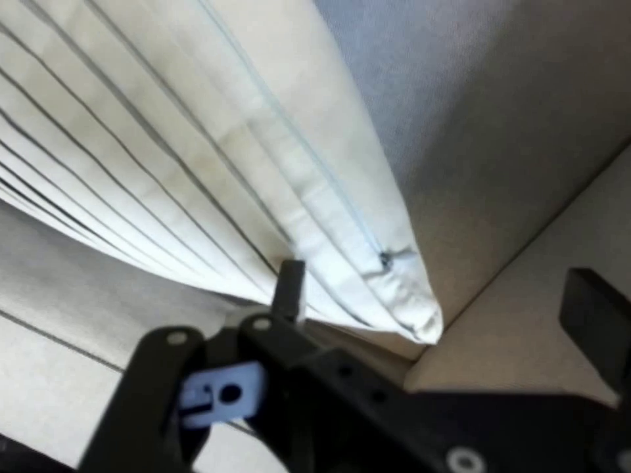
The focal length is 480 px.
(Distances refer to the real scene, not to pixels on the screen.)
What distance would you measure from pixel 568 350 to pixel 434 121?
17.2 centimetres

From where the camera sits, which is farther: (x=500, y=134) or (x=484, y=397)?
(x=500, y=134)

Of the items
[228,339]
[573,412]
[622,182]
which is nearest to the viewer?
[573,412]

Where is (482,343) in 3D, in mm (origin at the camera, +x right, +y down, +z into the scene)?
(125, 80, 357)

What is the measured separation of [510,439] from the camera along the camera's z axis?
0.082m

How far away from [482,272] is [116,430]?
35.6 cm

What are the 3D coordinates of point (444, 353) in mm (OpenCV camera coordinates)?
(107, 97, 393)

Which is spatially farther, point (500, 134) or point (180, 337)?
point (500, 134)

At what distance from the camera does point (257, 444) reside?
1.468 feet

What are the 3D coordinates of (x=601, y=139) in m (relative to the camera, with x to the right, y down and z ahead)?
(0.197, -0.067, 0.325)

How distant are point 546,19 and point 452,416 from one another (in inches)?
11.36

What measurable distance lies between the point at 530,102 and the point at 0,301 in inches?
17.17

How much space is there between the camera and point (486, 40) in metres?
0.303

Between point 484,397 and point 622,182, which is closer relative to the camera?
point 484,397

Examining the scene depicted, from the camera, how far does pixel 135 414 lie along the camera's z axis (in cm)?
8.8

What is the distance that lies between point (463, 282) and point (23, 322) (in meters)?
0.368

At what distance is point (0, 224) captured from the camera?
1.463ft

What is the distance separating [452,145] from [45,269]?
0.359 meters

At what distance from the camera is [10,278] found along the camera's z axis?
0.415 meters

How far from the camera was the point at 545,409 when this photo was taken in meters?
0.089

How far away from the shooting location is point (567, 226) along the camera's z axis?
0.334 meters

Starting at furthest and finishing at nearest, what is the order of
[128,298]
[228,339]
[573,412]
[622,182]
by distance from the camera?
1. [128,298]
2. [622,182]
3. [228,339]
4. [573,412]

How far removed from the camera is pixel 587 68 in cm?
30.2
